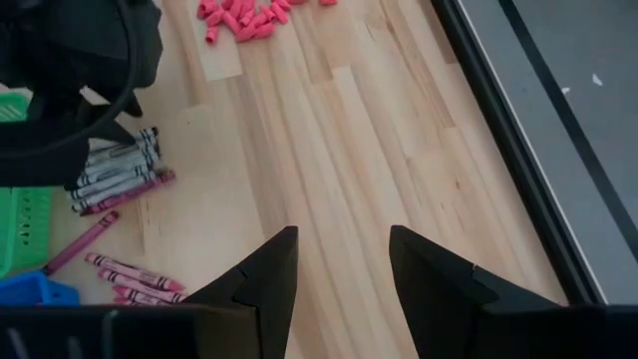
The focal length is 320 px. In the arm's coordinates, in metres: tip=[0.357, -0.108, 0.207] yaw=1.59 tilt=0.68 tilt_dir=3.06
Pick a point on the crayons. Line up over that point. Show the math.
Crayons: pixel (114, 171)
Where the gripper would land: (309, 268)
Error right in the picture ~ -0.192 m
Error up in the picture ~ 0.089 m
Picture right, in the arm's axes = (cos(yaw), sin(yaw)) = (cos(1.59), sin(1.59)) = (-0.019, 1.000)
Picture up, in the arm's axes = (-sin(yaw), cos(yaw)) = (-1.000, -0.019)
Move = error right * picture right + error up * picture up = -0.192 * (-0.019, 1.000) + 0.089 * (-1.000, -0.019) = (-0.085, -0.194) m
New position = tip + move = (0.357, -0.108) + (-0.085, -0.194) = (0.272, -0.302) m
Distance to move = sqrt((-0.085)**2 + (-0.194)**2) = 0.212 m
Already lined up (within 0.02 m)? 0.212 >= 0.02, so no
